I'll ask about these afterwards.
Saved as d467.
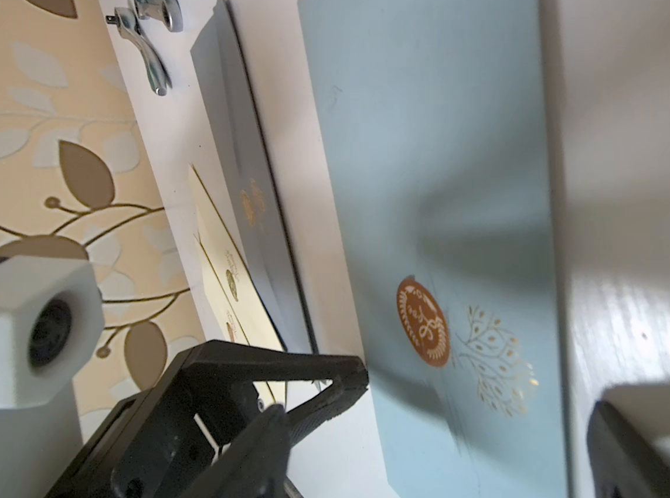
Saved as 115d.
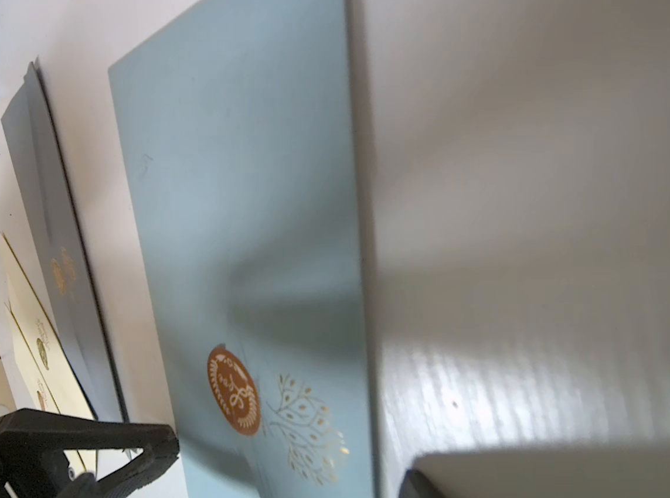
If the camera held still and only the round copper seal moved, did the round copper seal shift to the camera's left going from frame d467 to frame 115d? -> Yes
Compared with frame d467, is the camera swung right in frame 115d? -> Yes
